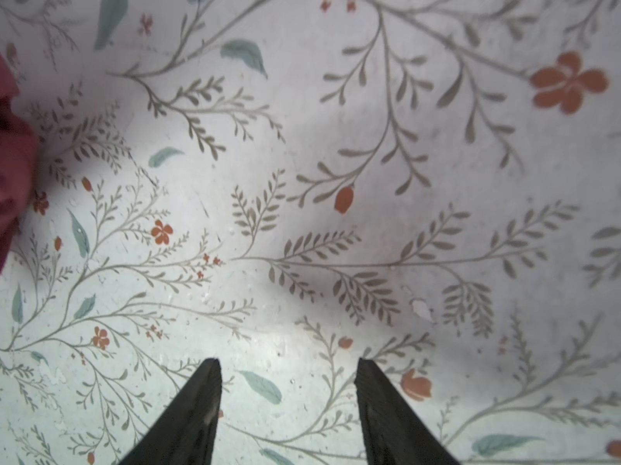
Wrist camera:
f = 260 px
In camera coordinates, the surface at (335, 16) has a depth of 106 millimetres.
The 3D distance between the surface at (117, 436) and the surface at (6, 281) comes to 141 millimetres.
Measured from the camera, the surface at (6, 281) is 183 millimetres away.
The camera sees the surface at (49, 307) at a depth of 173 millimetres.
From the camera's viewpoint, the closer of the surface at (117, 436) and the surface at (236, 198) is the surface at (236, 198).
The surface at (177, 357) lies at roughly 148 millimetres from the camera.
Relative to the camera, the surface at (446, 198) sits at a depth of 105 millimetres.
